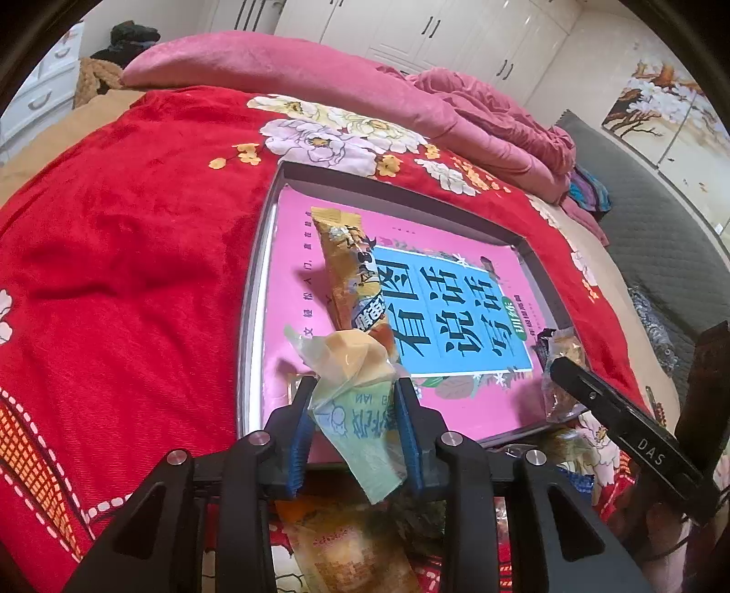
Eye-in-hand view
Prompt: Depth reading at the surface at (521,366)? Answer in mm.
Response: 213 millimetres

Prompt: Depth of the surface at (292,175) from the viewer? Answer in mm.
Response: 221 millimetres

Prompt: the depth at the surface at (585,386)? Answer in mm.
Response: 131 millimetres

